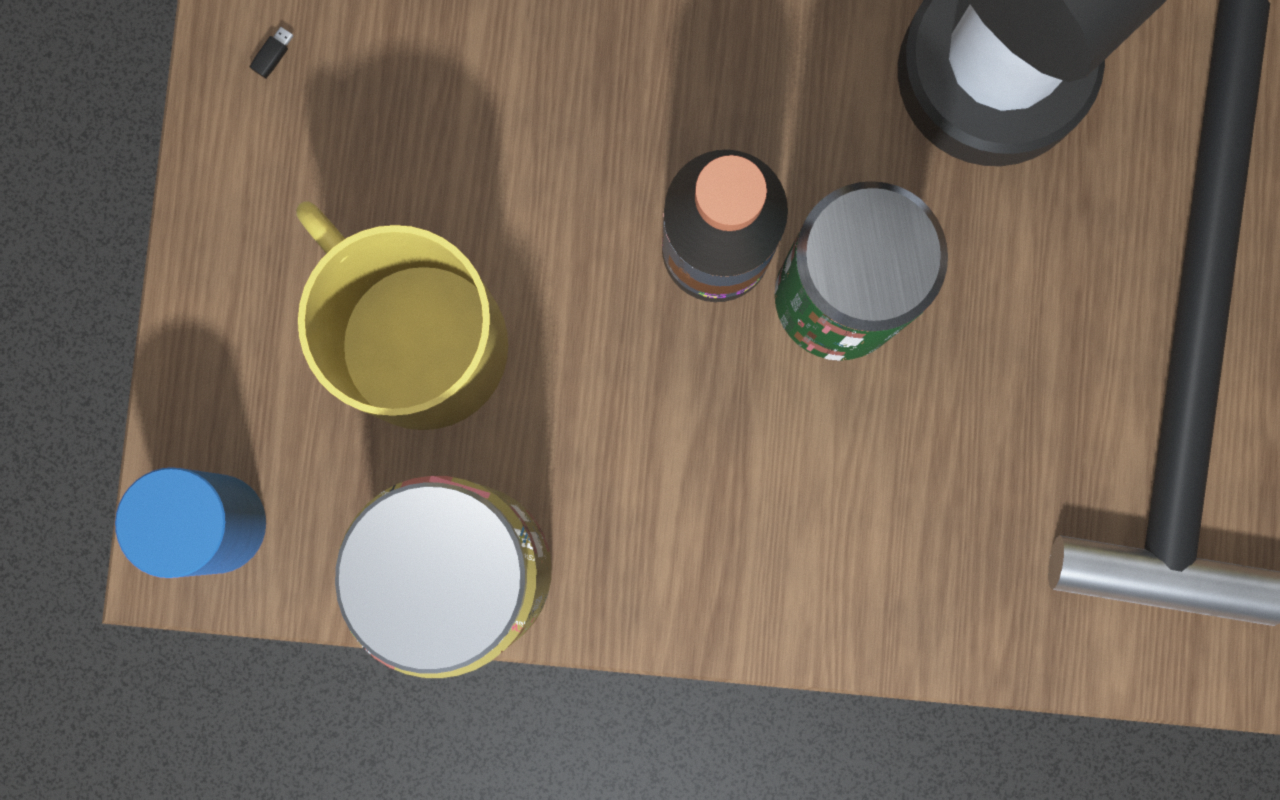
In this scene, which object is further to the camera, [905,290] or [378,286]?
[378,286]

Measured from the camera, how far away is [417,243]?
731 mm

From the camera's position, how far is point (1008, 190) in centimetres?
80.5

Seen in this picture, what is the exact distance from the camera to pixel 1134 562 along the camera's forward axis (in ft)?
2.506

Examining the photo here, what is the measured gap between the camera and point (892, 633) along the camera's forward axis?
78.6cm

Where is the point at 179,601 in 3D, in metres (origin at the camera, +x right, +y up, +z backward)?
(-0.231, -0.101, -0.788)

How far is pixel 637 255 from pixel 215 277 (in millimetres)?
216

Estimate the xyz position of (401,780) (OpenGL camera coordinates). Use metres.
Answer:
(-0.254, -0.405, -1.673)

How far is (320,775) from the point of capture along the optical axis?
5.490ft

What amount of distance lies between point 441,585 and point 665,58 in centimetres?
31.5

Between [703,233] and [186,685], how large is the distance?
1.179 m

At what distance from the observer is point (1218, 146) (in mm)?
783

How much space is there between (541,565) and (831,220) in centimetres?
20.0

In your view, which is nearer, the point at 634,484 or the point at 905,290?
the point at 905,290

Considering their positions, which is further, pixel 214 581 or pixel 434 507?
pixel 214 581

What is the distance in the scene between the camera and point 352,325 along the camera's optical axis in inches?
31.34

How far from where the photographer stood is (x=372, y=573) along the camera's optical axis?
0.652 metres
